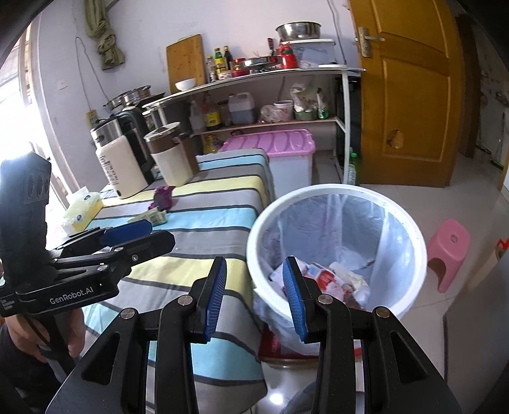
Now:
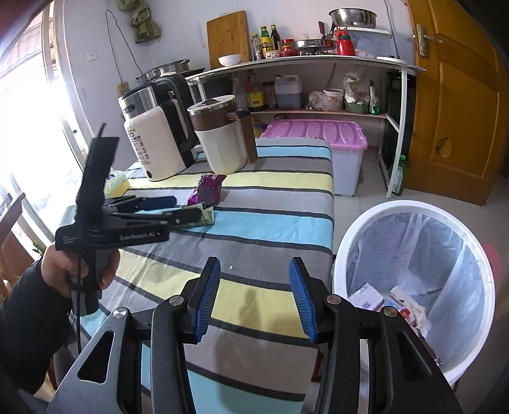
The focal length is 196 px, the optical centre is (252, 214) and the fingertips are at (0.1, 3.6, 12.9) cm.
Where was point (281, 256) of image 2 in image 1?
[211, 236]
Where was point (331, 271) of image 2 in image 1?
[246, 243]
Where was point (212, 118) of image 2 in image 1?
[163, 142]
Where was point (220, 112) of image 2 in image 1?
[168, 137]
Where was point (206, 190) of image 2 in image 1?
[160, 198]
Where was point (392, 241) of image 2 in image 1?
[316, 221]
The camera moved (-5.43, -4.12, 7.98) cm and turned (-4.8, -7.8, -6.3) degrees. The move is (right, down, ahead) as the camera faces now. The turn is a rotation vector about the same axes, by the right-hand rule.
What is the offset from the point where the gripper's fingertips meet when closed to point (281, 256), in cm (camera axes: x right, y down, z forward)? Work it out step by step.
Match in image 1: (211, 236)
Lens distortion: small
Without the rotation = (211, 236) rotated by (4.8, 7.8, 6.3) degrees = (237, 216)
Parallax in x = 237 - 281 = -44 px
Pixels from centre = 237 - 252 = -15 px
Depth = (focal length * move right - pixels from centre * move ahead) / parallax = (196 * (-5.43) - (-15) * 7.98) / (-44) = (-1064.28 - (-119.7)) / (-44) = -944.58 / (-44) = 21.5 cm
Right of the camera = (x - centre x) * depth / focal length = (281 - 252) * 21.5 / 196 = 3.2 cm
Down from the camera = (y - centre y) * depth / focal length = (256 - 214) * 21.5 / 196 = 4.6 cm
Offset = (right, down, depth) - fingertips = (3.2, 4.6, 21.5) - (0.1, 3.6, 12.9) = (3.1, 1.0, 8.6) cm
Would closing now pinch that exact spot? no
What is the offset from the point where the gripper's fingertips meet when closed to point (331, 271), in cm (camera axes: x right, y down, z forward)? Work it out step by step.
Match in image 1: (246, 243)
Lens distortion: too large to triangulate
Depth by eye ≈ 19.0 cm
Right of the camera ≈ 8.3 cm
Down from the camera ≈ 6.1 cm
Offset = (right, down, depth) - fingertips = (8.3, 6.1, 19.0) - (0.1, 3.6, 12.9) = (8.2, 2.5, 6.1) cm
Would closing now pinch that exact spot? no
